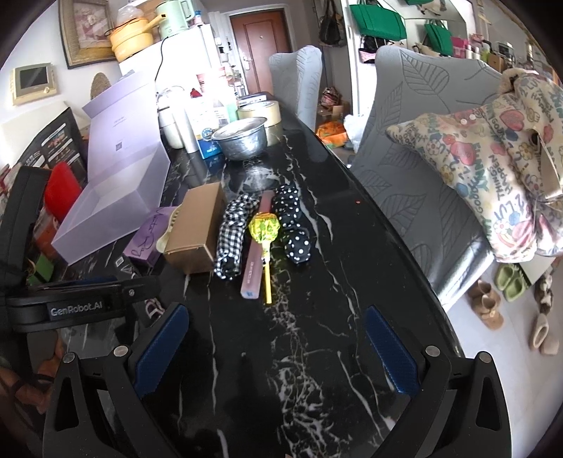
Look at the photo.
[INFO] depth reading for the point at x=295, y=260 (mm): 183
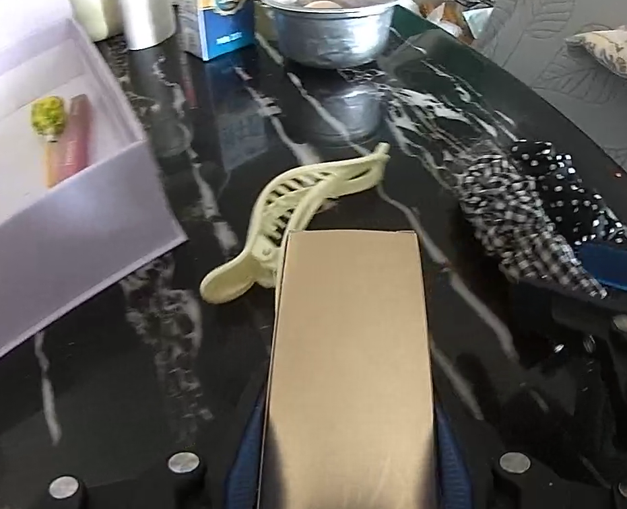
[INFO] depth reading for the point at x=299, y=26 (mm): 238
